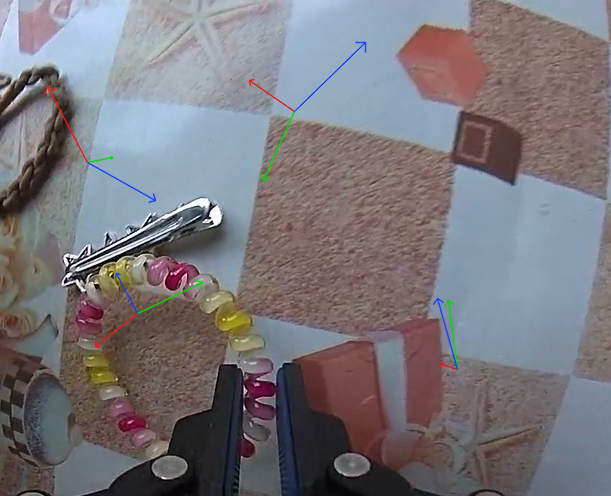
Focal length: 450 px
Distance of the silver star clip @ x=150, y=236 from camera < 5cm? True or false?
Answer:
False
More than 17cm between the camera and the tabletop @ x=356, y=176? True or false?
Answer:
False
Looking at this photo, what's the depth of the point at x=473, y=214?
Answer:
Maybe 12.9cm.
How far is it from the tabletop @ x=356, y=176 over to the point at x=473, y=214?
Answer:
Estimated: 3.7cm.
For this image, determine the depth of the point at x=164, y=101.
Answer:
The camera is 13.2cm from the point at x=164, y=101.
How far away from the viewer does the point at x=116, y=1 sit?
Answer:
It's roughly 13.2cm from the lens.
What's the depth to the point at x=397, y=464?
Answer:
Around 13.1cm.
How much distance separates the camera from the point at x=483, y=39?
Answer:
I'd estimate 12.8cm.
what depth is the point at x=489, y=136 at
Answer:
12.9cm, roughly.
